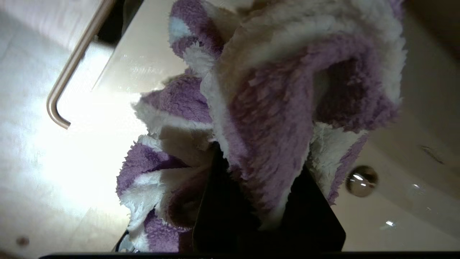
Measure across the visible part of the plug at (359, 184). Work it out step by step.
Actual size ≈ 6.9 cm
Edges: (353, 195), (370, 166)
Size in the image = √((370 - 353)² + (195 - 166)²) = 34 px
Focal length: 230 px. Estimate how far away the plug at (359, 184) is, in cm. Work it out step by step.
Distance = focal length · actual size / size in the image = 230 · 6.9 / 34 = 46.7 cm
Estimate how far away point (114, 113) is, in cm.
33.3
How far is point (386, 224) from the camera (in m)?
0.518
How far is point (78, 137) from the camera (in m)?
0.326
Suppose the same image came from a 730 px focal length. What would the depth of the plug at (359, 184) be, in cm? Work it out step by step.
Distance = focal length · actual size / size in the image = 730 · 6.9 / 34 = 148.1 cm
